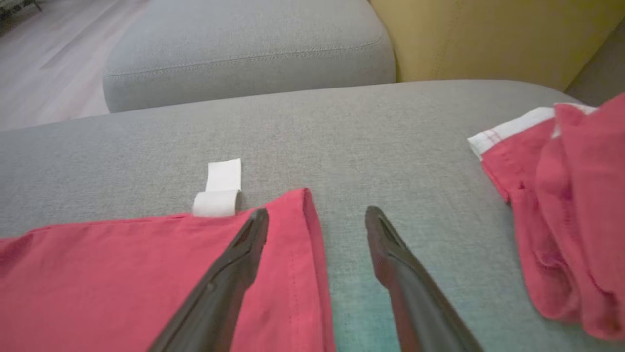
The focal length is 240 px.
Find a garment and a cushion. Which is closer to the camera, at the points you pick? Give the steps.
Garment: pixel (100, 277), depth: about 13.4 cm
Cushion: pixel (205, 49), depth: about 39.7 cm
Compare the depths: 13.4 < 39.7
Closer to the camera: garment
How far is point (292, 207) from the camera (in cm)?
14.5
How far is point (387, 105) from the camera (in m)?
0.24
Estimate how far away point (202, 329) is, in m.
0.06
